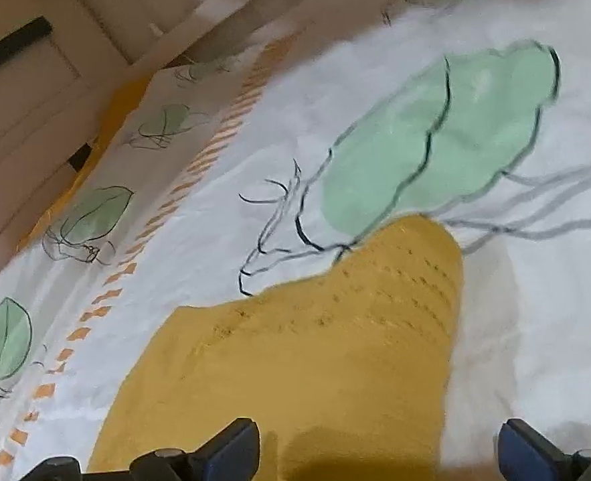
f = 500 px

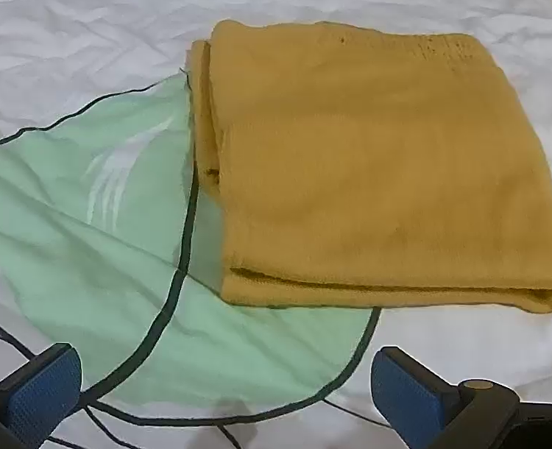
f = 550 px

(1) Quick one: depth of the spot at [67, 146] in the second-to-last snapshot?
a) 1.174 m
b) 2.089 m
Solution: a) 1.174 m
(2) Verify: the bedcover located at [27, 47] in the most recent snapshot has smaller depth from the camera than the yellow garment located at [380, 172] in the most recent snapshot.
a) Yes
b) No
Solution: b) No
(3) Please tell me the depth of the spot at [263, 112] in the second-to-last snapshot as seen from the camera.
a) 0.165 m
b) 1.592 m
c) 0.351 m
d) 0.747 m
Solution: d) 0.747 m
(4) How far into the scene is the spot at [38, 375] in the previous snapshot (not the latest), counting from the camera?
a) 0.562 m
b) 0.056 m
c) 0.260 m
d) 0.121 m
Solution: a) 0.562 m
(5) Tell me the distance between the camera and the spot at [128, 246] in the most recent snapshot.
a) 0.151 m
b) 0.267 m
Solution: b) 0.267 m
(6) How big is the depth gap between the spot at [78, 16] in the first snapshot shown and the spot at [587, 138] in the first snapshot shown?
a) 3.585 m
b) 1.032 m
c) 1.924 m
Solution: b) 1.032 m
